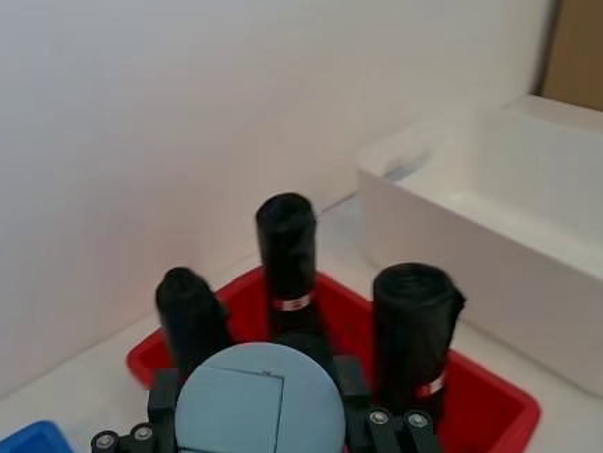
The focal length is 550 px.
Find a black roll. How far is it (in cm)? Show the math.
Position in the image: (419, 303)
Endpoints: (375, 334), (447, 348)
Size in the image = sqrt((447 - 375)**2 + (348 - 334)**2) = 73 px
Real size ~ 4.2 cm
Distance from the camera = focal length * real size / size in the image = 550 * 4.2 / 73 = 31.6 cm
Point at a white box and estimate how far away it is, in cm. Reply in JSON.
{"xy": [541, 201], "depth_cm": 58.3}
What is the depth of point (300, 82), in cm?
56.2
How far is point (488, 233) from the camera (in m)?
0.427
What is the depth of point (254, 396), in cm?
16.3
